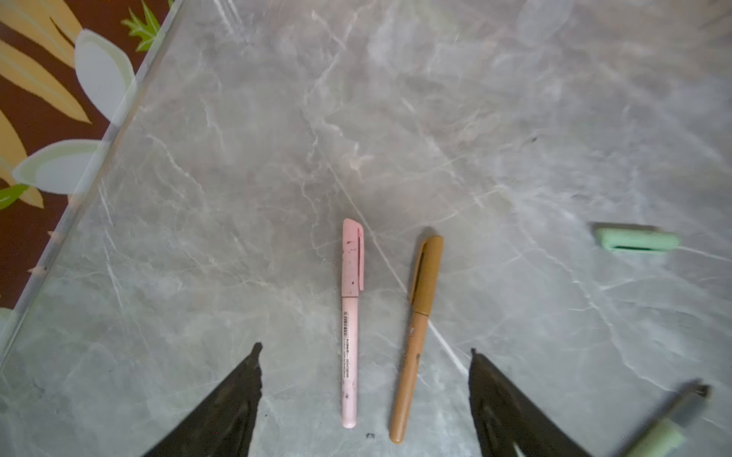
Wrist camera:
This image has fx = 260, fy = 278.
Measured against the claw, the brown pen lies right.
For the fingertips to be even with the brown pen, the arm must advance 10.9 centimeters.
